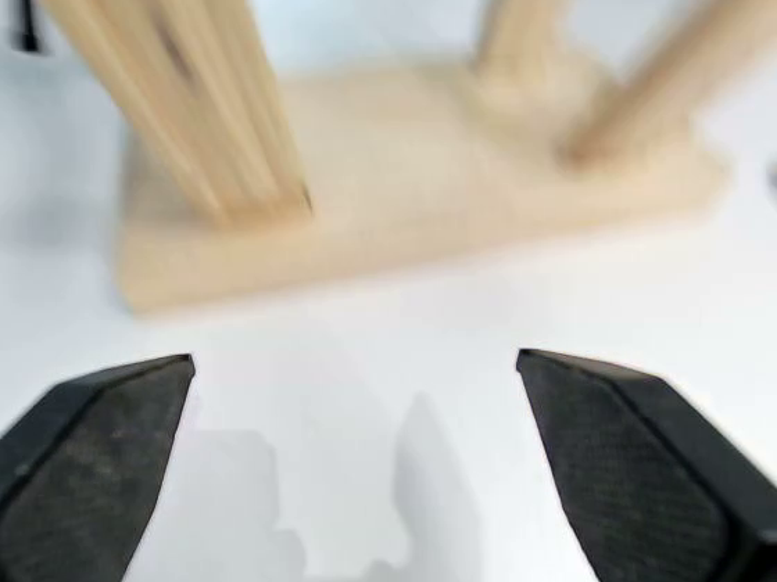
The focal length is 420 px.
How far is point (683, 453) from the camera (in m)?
0.055
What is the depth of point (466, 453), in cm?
12.7
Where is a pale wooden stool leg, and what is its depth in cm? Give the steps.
Pixel: (181, 61)
Endpoints: (137, 129), (260, 41)
Size in pixels = sqrt((260 - 137)**2 + (129 - 41)**2) = 151 px
Actual size ~ 4.4 cm
Depth = focal length * actual size / size in pixels = 420 * 4.4 / 151 = 12.2 cm
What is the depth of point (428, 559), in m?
0.112
